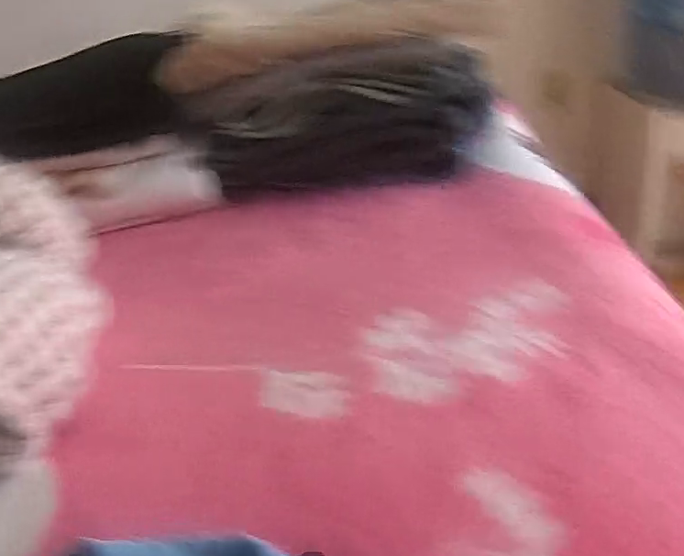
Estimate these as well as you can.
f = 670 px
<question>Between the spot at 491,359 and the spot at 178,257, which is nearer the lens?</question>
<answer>the spot at 491,359</answer>
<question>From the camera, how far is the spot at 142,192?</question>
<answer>about 0.485 metres</answer>
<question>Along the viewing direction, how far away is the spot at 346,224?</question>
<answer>about 0.458 metres</answer>
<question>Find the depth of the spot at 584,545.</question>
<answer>about 0.225 metres</answer>
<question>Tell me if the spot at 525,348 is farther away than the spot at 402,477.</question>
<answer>yes</answer>
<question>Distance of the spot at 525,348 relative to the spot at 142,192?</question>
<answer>about 0.295 metres</answer>
